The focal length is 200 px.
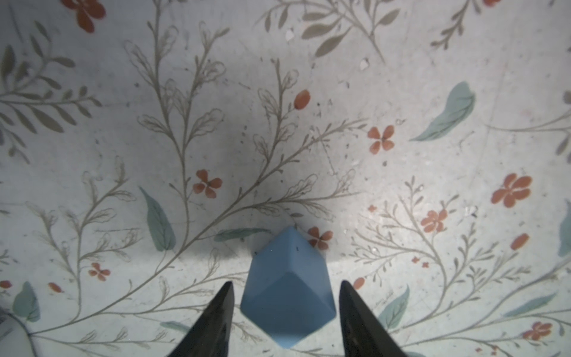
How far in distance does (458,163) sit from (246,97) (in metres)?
0.099

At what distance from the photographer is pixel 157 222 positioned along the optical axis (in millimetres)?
106

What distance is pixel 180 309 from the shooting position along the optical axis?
124 millimetres

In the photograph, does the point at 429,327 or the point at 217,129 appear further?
the point at 429,327

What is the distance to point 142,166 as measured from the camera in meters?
0.096

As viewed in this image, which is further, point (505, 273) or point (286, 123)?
point (505, 273)

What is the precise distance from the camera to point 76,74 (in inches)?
3.33

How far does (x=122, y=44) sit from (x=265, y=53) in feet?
0.190

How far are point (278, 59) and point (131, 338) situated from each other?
184mm

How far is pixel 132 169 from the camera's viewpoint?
0.097 meters

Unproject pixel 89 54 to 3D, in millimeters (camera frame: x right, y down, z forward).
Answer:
(-81, -48, 82)

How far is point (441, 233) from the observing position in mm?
103

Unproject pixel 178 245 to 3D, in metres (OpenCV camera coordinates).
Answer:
(-0.059, 0.034, 0.110)

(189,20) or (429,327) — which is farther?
(429,327)

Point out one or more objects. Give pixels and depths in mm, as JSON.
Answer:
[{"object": "light-blue cube", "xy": [288, 287], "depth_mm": 78}]

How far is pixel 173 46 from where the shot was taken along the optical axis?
0.081 m

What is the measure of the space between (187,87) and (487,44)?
120mm

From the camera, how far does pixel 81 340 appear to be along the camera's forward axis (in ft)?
0.444
